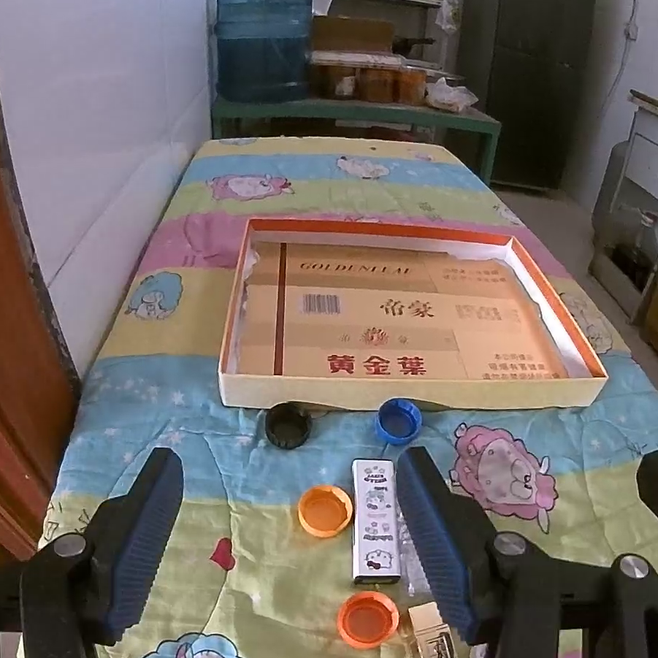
<question>0.05 metres: is the black cap located at x=286, y=423 wider than that? (yes/no)</question>
<answer>no</answer>
<question>Measure the orange cap located at x=367, y=618 to the black cap located at x=286, y=423, straight line. Tell me briefly.</question>
<answer>Roughly 0.136 metres.</answer>
